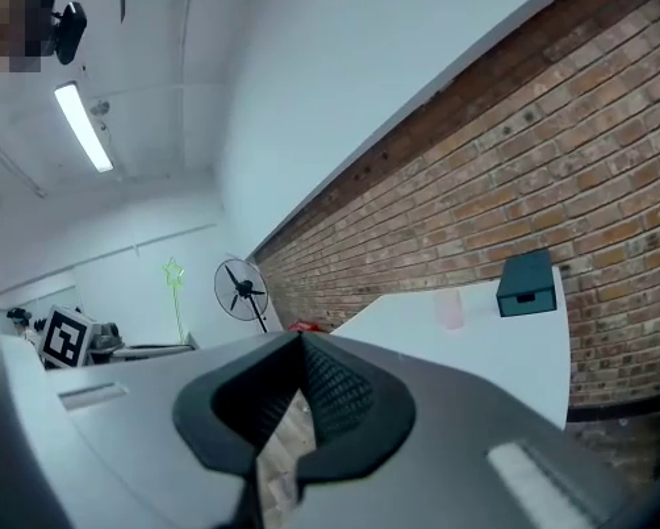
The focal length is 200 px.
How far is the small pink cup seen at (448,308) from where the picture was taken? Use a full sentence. The z-distance from the camera to the small pink cup seen at (448,308) is 53.8 cm.
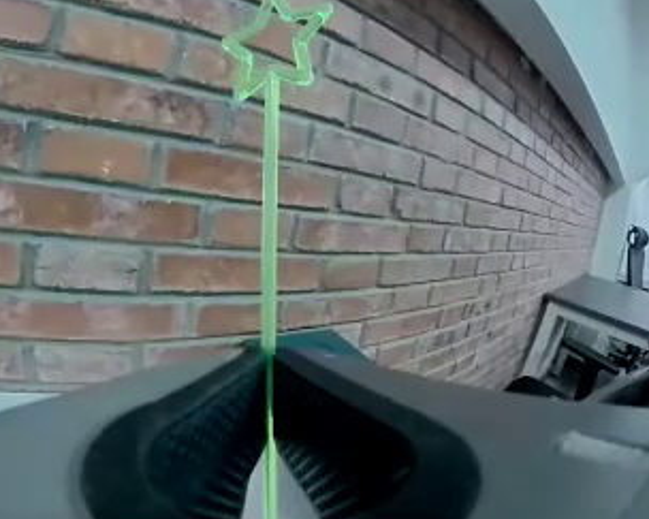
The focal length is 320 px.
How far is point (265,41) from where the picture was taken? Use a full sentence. The z-distance from the camera to point (265,41) is 31.1 cm.
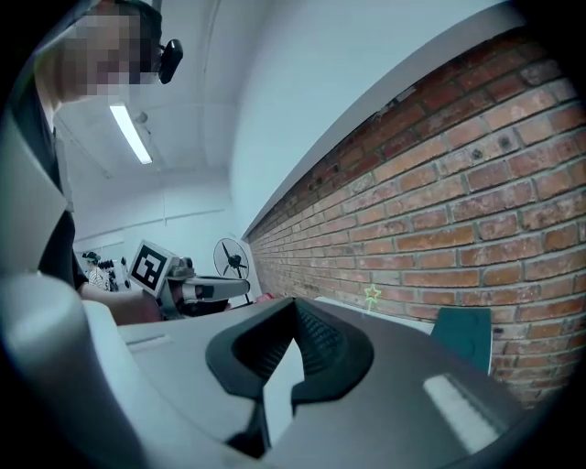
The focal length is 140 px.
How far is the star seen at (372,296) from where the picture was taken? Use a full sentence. The z-distance from the camera to the star seen at (372,296) is 48.6 cm.
